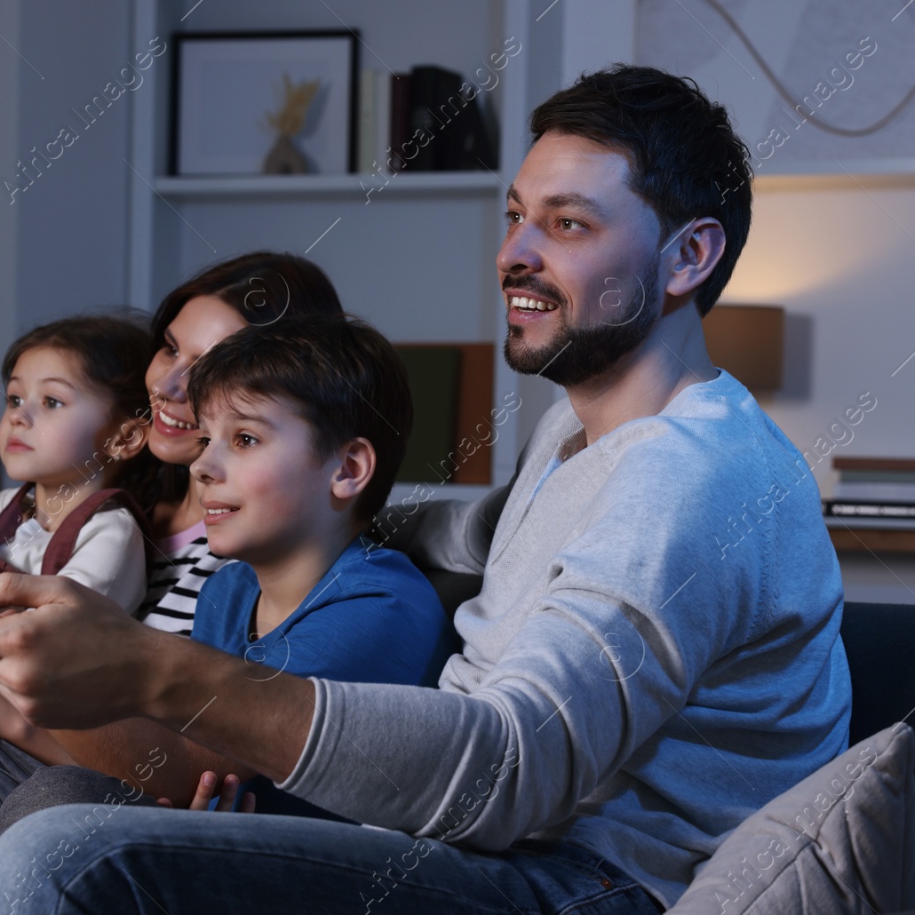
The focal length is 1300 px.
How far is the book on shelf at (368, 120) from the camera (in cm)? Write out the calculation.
Edge pixels: (368, 68), (366, 173)
Real size ~ 28.3 cm
Apparent size = sqrt((368 - 366)**2 + (173 - 68)**2) = 105 px
Depth = focal length * real size / apparent size = 1300 * 28.3 / 105 = 350.4 cm
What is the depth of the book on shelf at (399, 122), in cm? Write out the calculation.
Edge pixels: (401, 72), (399, 171)
Real size ~ 26.3 cm
Apparent size = sqrt((401 - 399)**2 + (171 - 72)**2) = 99 px
Depth = focal length * real size / apparent size = 1300 * 26.3 / 99 = 345.4 cm
